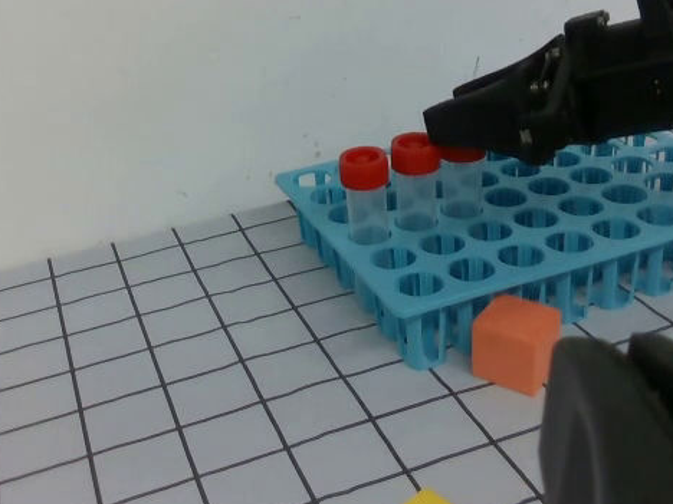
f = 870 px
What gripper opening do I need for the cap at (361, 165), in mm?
28mm.
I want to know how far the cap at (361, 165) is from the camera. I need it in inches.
20.2in.
